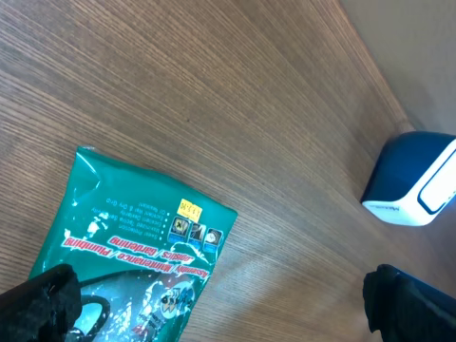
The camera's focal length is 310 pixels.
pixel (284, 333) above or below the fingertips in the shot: below
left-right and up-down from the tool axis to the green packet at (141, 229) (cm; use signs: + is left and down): (6.1, 6.1)
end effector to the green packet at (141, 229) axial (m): 0.108
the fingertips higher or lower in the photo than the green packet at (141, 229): lower
